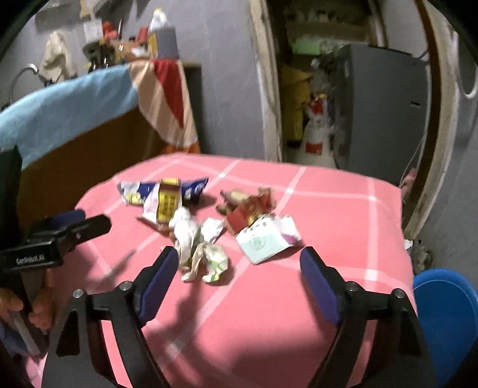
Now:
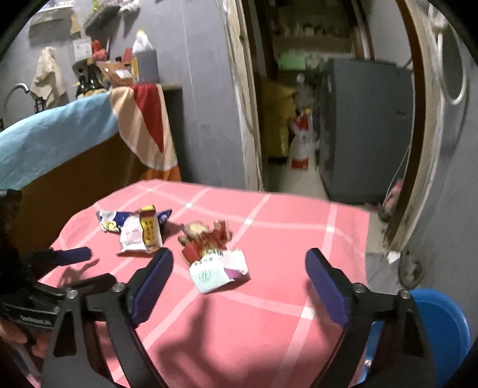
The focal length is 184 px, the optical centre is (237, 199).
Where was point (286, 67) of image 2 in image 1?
[300, 52]
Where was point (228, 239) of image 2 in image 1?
[273, 207]
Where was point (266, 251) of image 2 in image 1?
[314, 218]
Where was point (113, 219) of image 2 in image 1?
[137, 191]
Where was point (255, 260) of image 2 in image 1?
[305, 226]
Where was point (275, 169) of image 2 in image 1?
[289, 152]
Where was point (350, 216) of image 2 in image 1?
[386, 189]
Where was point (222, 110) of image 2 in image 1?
[243, 88]
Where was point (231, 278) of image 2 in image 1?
[290, 243]
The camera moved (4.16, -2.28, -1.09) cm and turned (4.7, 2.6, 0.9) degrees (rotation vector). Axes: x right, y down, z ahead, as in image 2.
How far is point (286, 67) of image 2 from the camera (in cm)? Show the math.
Same point in image 1: (300, 52)
Lens distortion: too large to triangulate
Estimated depth: about 126.2 cm
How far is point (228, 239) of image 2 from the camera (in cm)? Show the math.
Same point in image 1: (273, 207)
Lens distortion: small
With the camera's turn undone = (273, 207) rotated by (-4.7, -2.6, -0.9) degrees = (265, 222)
Parallax in x = 265 - 228 = 37 px
Pixels from centre = 265 - 237 = 28 px
Depth = (focal length * move right - pixels from centre * move ahead) / parallax = (184 * 4.16 - 28 * (-1.09)) / 37 = (765.44 - (-30.52)) / 37 = 795.96 / 37 = 21.5 cm
